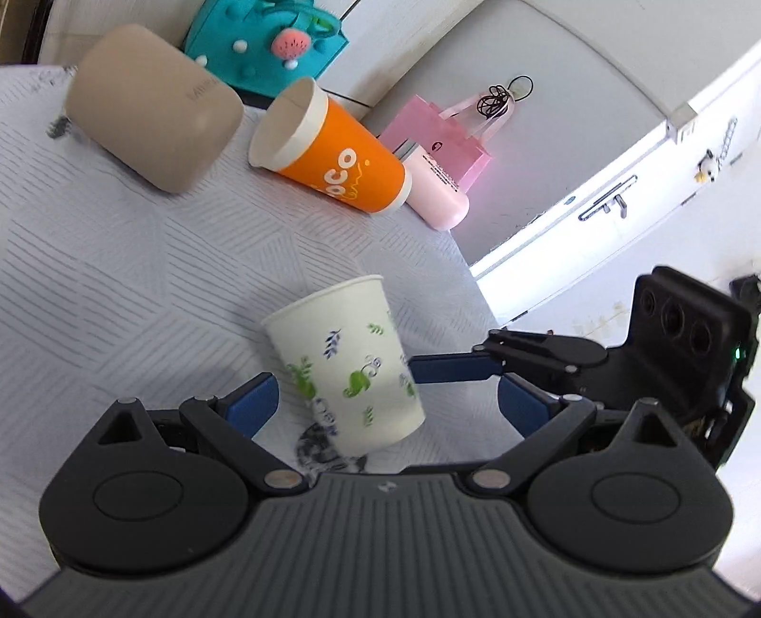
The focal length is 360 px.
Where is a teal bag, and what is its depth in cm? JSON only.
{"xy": [257, 46], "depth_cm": 50.4}
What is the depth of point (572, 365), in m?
0.186
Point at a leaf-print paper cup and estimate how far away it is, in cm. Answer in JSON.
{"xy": [336, 342], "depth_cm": 15.2}
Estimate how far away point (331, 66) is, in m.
0.847
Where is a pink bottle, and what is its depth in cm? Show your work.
Position in the image: (442, 205)
Endpoints: (408, 203), (444, 171)
Size in the image = sqrt((444 - 408)**2 + (203 - 171)**2) = 48 px
Actual size ~ 5.7 cm
Depth = focal length * actual size / size in the image = 360 * 5.7 / 48 = 42.8 cm
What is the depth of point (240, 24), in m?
0.442
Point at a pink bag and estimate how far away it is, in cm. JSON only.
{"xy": [458, 149], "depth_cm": 84.4}
